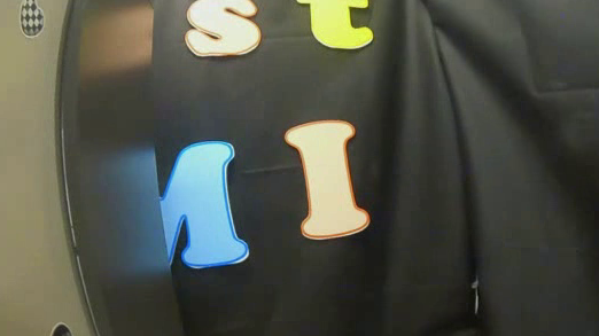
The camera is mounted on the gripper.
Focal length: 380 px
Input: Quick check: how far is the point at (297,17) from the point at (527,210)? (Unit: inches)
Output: 31.4
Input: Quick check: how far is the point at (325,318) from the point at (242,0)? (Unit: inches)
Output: 37.5
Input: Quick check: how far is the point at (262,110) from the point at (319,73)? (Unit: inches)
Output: 7.4
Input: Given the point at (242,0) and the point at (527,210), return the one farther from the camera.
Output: point at (242,0)
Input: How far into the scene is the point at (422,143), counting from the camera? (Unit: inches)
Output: 34.2
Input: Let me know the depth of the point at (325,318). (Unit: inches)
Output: 30.6
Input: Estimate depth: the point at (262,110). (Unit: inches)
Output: 33.5
